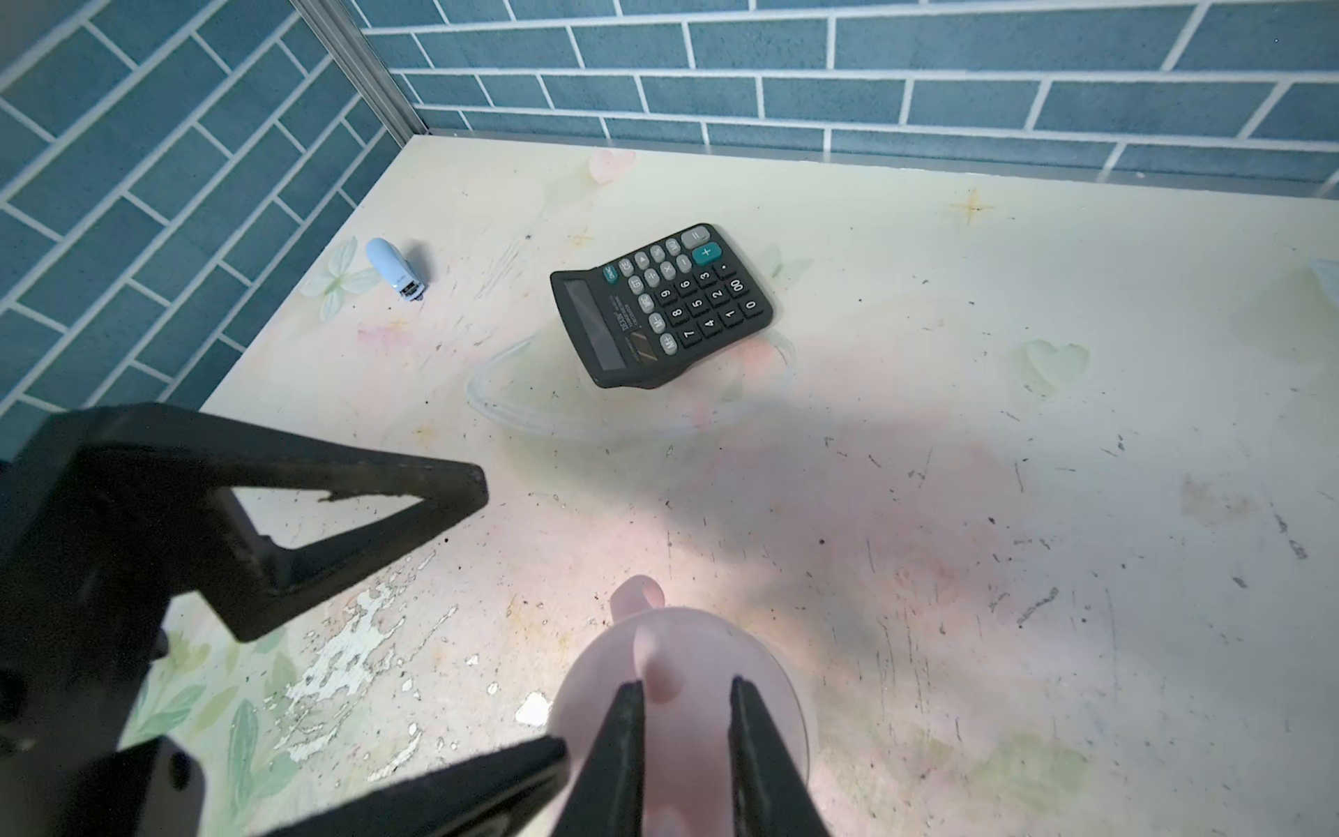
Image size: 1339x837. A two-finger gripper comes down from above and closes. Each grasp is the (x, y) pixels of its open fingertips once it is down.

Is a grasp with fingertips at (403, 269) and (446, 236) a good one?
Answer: No

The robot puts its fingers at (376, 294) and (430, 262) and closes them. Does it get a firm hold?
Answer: Yes

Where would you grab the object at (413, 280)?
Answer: [[384, 292], [423, 264]]

